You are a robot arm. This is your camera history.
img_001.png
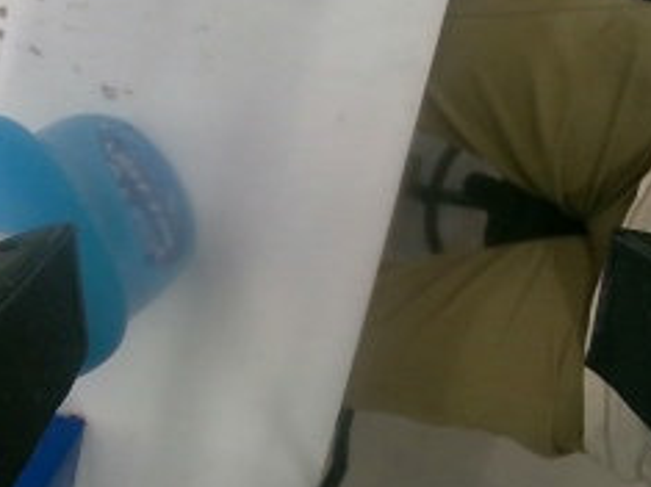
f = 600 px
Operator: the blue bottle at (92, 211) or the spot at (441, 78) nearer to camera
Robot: the blue bottle at (92, 211)
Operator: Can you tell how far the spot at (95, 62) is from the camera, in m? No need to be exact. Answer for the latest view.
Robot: 0.30 m
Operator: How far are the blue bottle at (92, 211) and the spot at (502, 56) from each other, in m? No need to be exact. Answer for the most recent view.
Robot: 0.36 m
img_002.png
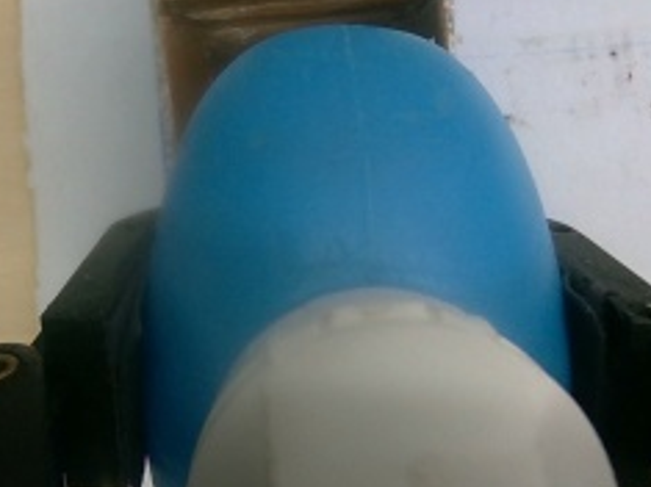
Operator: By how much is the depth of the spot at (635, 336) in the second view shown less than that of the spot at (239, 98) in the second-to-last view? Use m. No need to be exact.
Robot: 0.24 m
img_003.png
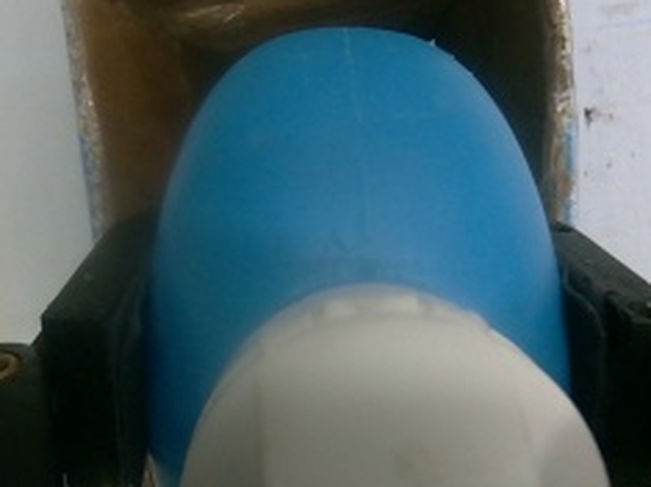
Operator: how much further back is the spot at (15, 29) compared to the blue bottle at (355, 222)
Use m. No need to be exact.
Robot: 0.22 m
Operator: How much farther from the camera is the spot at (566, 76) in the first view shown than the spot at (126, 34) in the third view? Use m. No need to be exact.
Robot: 0.30 m
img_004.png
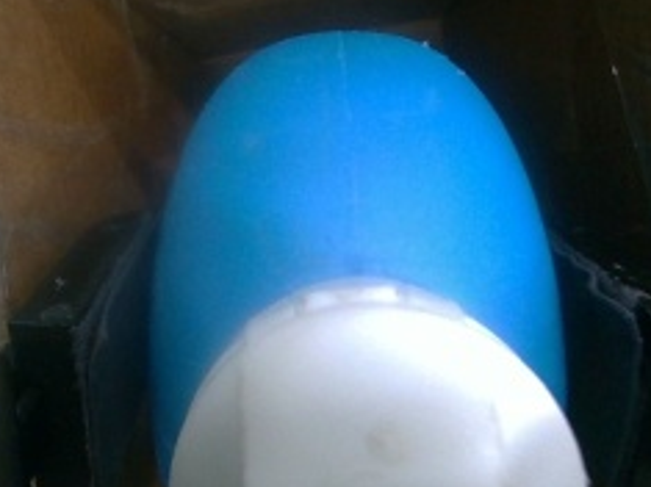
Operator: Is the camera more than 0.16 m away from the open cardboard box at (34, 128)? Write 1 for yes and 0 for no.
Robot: 0
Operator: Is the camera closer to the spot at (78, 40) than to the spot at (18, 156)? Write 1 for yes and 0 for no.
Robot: 0
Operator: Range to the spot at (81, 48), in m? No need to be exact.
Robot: 0.11 m
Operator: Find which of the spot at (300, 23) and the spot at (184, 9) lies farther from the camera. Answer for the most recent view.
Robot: the spot at (300, 23)
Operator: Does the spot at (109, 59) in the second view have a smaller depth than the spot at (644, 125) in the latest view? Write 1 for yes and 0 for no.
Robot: 0
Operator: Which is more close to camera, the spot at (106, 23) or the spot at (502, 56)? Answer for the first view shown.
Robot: the spot at (106, 23)
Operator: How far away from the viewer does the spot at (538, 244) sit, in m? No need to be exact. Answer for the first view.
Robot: 0.54 m
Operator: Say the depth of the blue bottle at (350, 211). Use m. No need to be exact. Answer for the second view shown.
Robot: 0.08 m
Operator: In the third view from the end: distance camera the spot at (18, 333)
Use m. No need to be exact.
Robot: 0.40 m
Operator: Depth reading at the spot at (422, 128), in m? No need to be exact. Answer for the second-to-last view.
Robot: 0.09 m
